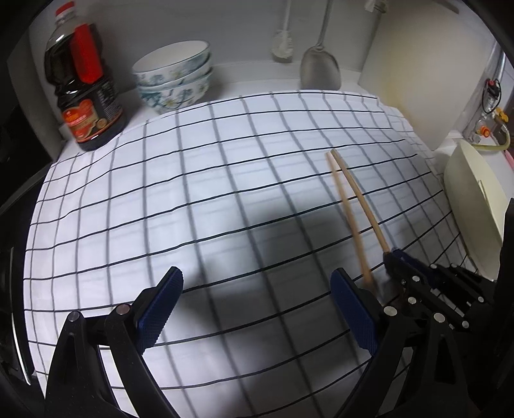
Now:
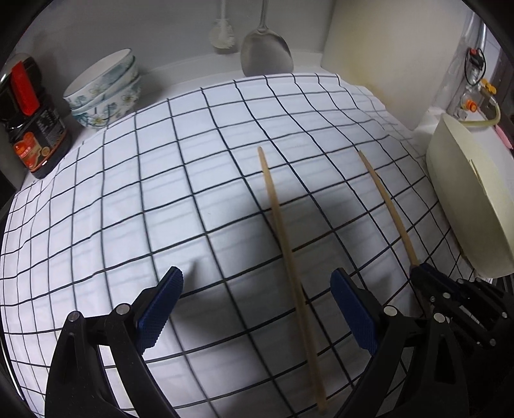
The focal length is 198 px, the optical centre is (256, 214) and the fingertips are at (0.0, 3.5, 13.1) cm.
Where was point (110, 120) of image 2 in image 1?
[182, 105]
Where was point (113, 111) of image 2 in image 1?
[187, 97]
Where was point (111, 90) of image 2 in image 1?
[190, 76]
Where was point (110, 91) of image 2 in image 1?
[189, 77]
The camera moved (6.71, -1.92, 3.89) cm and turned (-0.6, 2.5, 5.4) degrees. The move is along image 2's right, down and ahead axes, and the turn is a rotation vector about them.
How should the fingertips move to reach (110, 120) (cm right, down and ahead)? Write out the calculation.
In image 1: (182, 105)
Lens distortion: too large to triangulate
Estimated depth: about 19.0 cm
Right of the camera: about -19.7 cm
Down from the camera: about -12.7 cm
From the fingertips = (right, down, depth) - fingertips = (-19.7, -12.7, 19.0) - (0.0, 3.5, 13.1) = (-19.7, -16.2, 5.9) cm
Between the fingers? no
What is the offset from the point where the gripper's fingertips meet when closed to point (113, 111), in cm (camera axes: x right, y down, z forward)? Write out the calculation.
In image 1: (187, 97)
Lens distortion: too large to triangulate
Estimated depth: about 18.1 cm
Right of the camera: about -18.8 cm
Down from the camera: about -13.4 cm
From the fingertips = (right, down, depth) - fingertips = (-18.8, -13.4, 18.1) - (0.0, 3.5, 13.1) = (-18.8, -16.9, 5.0) cm
Between the fingers? no
